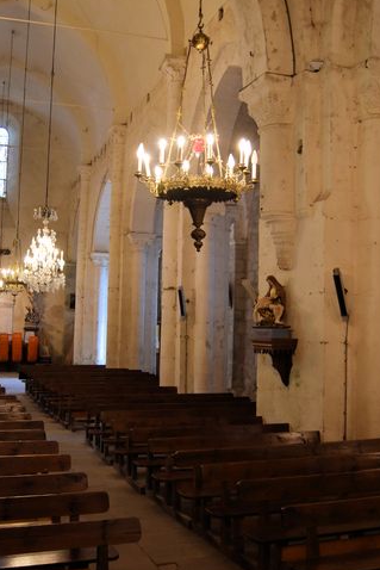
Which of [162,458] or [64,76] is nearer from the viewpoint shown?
[162,458]

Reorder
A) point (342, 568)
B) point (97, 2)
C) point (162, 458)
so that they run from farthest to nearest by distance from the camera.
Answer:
point (97, 2), point (162, 458), point (342, 568)

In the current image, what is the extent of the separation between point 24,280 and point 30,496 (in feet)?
52.8

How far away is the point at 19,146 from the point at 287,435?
22.5 metres

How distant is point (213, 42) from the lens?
1170cm

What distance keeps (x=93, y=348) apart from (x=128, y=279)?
5.48 meters

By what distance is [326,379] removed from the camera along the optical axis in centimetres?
757

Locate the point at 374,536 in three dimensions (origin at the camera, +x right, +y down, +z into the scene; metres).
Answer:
(1.15, 1.56, 4.26)

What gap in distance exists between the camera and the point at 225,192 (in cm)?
707

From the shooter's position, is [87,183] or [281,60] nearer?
[281,60]

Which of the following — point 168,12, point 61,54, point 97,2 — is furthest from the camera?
point 61,54

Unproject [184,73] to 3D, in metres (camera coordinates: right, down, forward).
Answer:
(-0.12, -4.19, 13.07)

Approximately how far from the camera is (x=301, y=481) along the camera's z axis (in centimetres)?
461

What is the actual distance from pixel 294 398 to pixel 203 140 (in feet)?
10.6

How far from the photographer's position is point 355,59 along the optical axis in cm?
791

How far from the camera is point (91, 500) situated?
12.7 ft

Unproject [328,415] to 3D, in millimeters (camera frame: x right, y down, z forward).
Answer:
(1541, 1452, 7551)

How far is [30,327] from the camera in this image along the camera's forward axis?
25.8 meters

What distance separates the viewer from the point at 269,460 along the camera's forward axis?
521cm

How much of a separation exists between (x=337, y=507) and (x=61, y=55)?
19.1 m

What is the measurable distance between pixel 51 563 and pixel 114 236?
14.5m

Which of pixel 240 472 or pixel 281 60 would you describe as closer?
pixel 240 472

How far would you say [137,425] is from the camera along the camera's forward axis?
7561 mm
